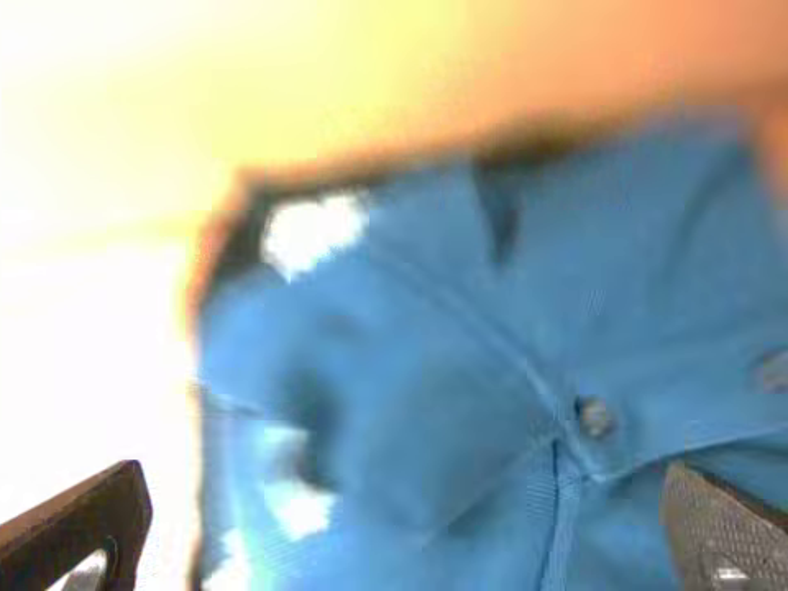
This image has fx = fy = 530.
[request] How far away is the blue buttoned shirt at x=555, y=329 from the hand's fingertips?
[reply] 12.6 centimeters.
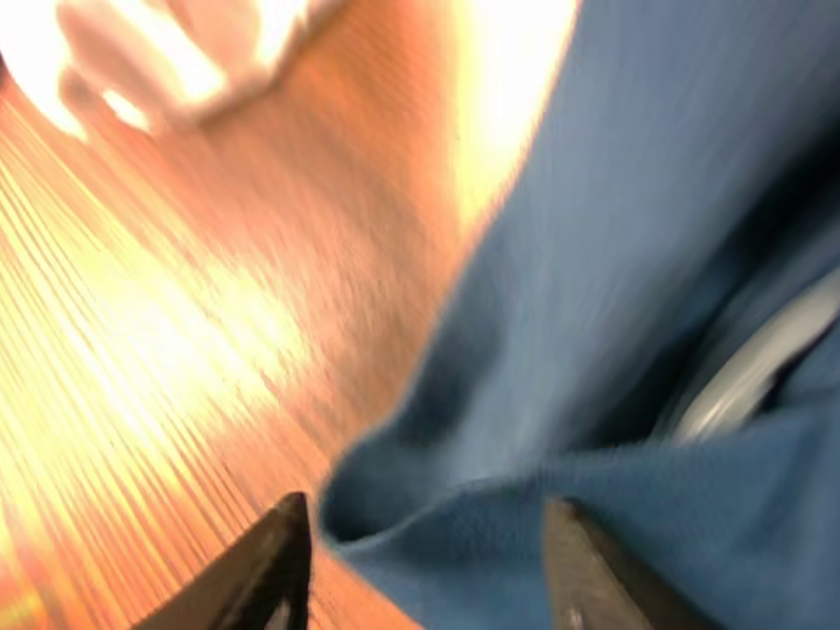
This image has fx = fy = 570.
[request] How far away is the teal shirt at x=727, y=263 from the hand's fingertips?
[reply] 9.0 centimeters.
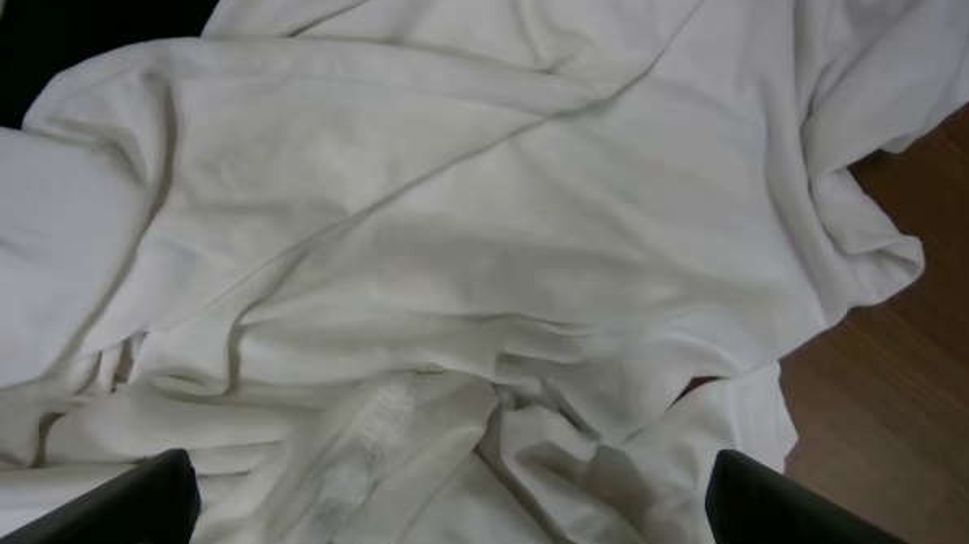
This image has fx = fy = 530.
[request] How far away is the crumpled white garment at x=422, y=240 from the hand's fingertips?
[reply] 11.0 centimeters.
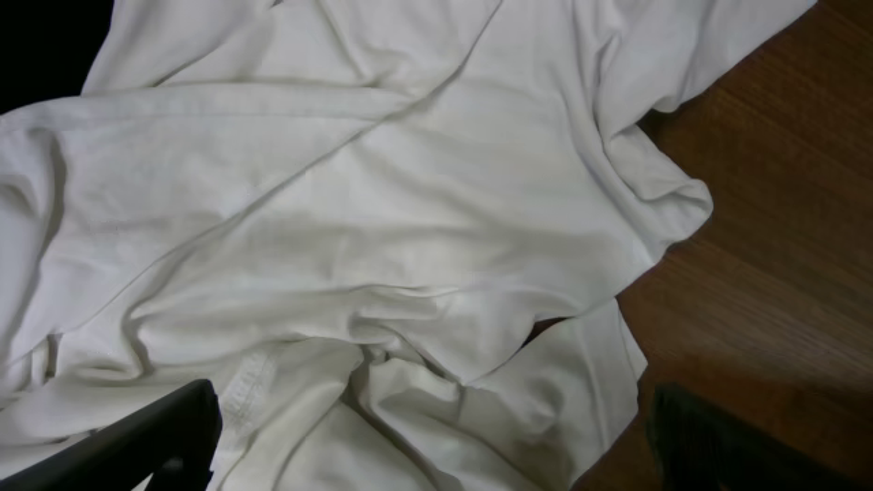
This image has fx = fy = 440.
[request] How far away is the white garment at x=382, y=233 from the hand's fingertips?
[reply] 11.5 centimeters.
